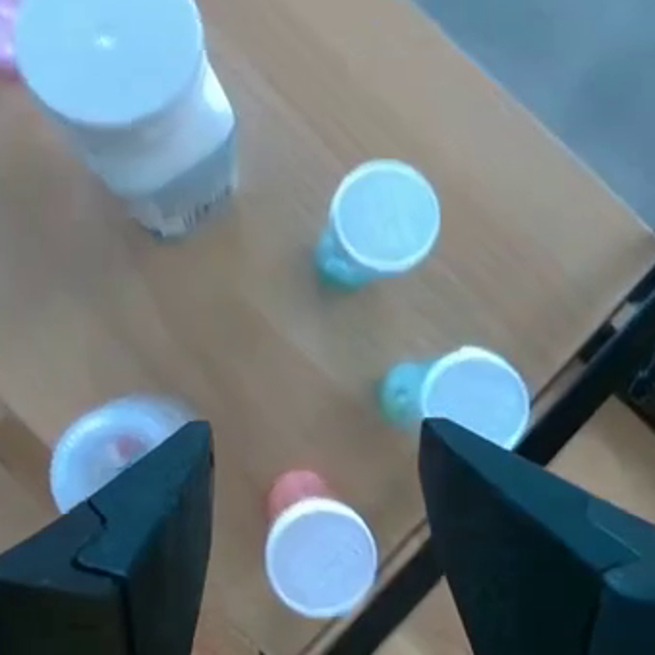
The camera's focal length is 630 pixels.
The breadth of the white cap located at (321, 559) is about 2.6 cm.
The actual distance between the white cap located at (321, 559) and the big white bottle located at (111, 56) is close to 11.9 cm.
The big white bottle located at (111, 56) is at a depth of 12.7 cm.
